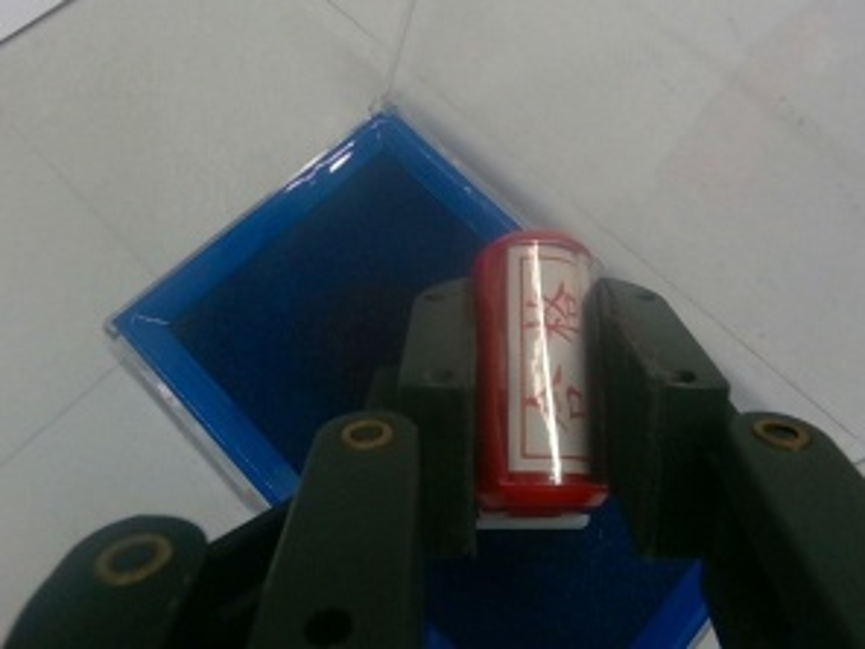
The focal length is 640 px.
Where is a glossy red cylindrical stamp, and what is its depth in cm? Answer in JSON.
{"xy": [536, 270], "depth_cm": 9.7}
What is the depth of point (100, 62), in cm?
18.1
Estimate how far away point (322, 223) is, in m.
0.152
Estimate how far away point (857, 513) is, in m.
0.058
